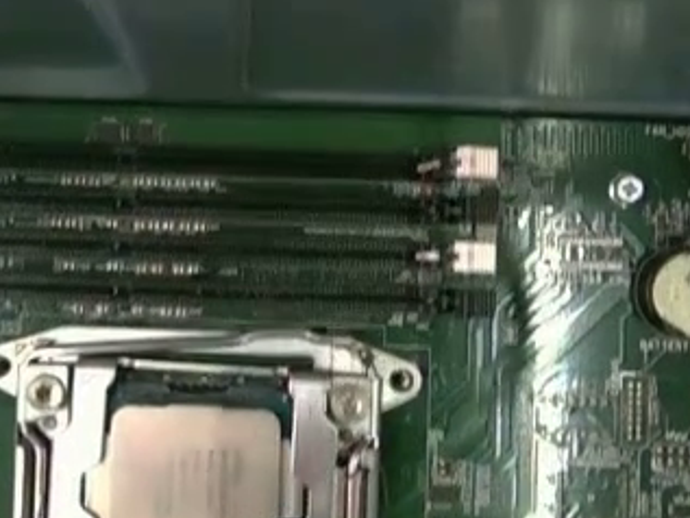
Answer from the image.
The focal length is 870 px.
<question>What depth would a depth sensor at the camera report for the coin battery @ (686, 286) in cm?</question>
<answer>21.1</answer>
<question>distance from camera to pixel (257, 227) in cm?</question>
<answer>20.1</answer>
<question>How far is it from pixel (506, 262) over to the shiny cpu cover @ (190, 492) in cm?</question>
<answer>9.0</answer>
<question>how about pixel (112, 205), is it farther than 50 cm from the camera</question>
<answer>nope</answer>
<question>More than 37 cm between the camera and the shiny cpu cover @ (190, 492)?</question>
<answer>nope</answer>
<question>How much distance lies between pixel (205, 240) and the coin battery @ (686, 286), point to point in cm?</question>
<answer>11.1</answer>
